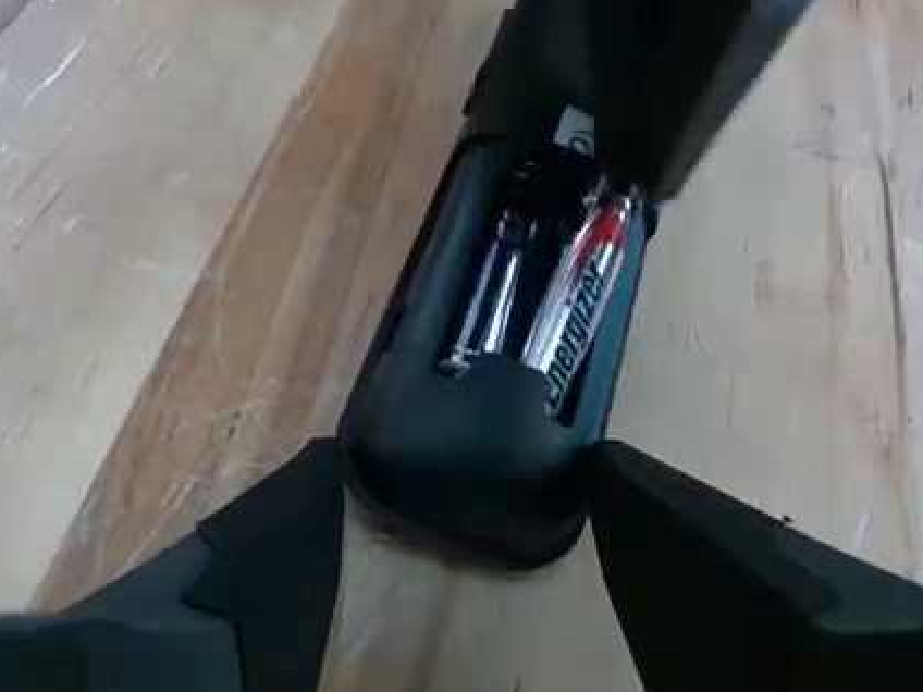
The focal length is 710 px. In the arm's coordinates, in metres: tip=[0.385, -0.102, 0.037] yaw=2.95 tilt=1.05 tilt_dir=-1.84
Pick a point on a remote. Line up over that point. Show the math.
Remote: pixel (473, 403)
Where the gripper would land: (473, 478)
Gap right in the image ≈ -0.002 m
Gap up in the image ≈ 0.007 m
Image right, in the arm's axes = (cos(yaw), sin(yaw)) = (cos(2.95), sin(2.95)) = (-0.982, 0.190)
Image up, in the arm's axes = (-sin(yaw), cos(yaw)) = (-0.190, -0.982)
Move = gap right × image right + gap up × image up = -0.002 × (-0.982, 0.190) + 0.007 × (-0.190, -0.982) = (0.001, -0.007) m
Target = tip + move = (0.385, -0.102) + (0.001, -0.007) = (0.386, -0.109) m
Length of the move = √(0.001² + (-0.007)²) = 0.007 m
Lined up already (within 0.02 m)? 0.007 < 0.02, so yes
